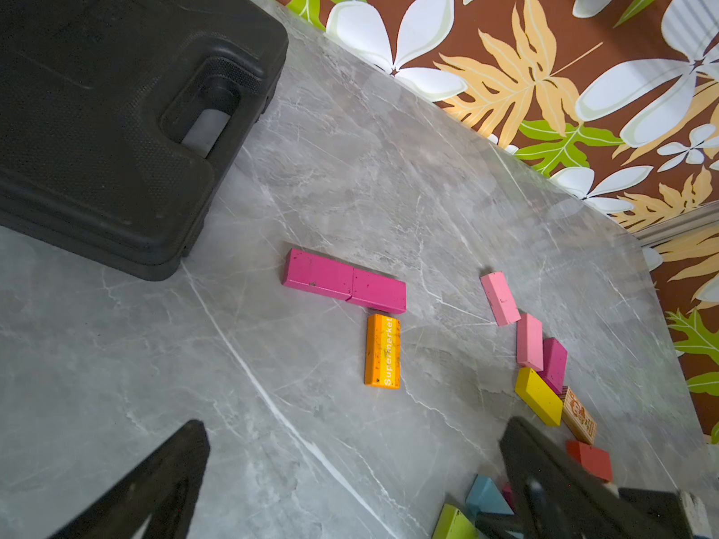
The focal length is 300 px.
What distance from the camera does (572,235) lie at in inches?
22.01

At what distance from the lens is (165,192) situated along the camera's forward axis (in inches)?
6.71

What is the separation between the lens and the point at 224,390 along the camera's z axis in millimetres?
211

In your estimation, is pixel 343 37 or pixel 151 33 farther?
pixel 343 37

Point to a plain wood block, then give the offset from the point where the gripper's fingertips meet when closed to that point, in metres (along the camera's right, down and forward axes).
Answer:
(580, 416), offset (0.269, 0.118, 0.278)

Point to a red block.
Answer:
(588, 460)

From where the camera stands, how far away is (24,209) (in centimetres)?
14.8

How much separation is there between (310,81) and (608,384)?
572mm

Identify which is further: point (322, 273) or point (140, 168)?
point (322, 273)

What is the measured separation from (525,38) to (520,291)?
0.325 meters

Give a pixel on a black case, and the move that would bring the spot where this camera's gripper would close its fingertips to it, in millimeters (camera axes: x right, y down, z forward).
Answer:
(64, 116), offset (-156, -126, 61)

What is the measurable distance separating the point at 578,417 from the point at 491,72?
460 millimetres

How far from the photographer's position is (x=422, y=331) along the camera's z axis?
1.032ft

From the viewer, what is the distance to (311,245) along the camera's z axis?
28.3 cm

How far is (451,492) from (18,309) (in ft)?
1.117

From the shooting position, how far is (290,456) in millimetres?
218

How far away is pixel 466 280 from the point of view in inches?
14.71

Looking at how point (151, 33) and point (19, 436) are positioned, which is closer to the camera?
point (19, 436)

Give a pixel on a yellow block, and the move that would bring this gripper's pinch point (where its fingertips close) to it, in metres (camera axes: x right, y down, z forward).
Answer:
(538, 396), offset (0.203, 0.085, 0.252)

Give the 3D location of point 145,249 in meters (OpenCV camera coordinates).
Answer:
(-0.118, -0.010, 0.164)

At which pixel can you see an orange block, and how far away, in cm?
[383, 351], 26.7 cm

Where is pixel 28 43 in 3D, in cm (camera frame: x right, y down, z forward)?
(-18.0, -11.5, 15.9)
